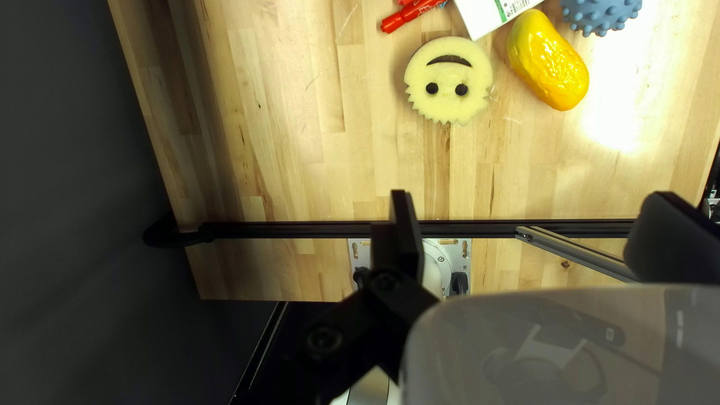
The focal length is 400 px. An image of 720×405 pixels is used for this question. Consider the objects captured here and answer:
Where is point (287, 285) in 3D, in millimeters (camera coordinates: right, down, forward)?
(-125, 134, 684)

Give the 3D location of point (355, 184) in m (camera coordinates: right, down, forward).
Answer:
(-0.006, -0.034, 0.583)

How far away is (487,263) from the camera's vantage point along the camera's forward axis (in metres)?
0.609

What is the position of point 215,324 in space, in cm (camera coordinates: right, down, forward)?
(-29.2, 23.5, 80.5)

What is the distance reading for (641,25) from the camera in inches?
17.67

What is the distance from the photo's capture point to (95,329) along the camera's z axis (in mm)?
536

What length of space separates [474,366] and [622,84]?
1.755ft

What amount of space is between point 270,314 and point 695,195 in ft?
2.955

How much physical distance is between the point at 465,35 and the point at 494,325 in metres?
0.475

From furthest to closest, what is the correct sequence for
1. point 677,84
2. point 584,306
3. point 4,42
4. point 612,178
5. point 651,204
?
point 612,178 > point 677,84 > point 4,42 > point 651,204 > point 584,306

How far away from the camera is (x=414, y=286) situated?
0.101 m

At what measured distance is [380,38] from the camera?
492mm

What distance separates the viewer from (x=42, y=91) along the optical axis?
1.531 ft

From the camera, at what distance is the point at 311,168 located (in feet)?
1.908

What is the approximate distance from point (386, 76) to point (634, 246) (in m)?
0.413

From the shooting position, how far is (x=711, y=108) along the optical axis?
1.560 feet

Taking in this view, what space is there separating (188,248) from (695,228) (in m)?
0.685

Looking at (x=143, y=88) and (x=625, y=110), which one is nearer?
(x=625, y=110)

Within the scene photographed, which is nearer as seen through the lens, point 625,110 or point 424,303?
point 424,303

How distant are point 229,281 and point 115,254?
0.187m

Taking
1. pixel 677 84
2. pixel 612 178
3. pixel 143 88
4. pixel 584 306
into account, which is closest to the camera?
pixel 584 306

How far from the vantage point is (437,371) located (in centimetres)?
6.6

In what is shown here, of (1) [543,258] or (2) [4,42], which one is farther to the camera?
(1) [543,258]
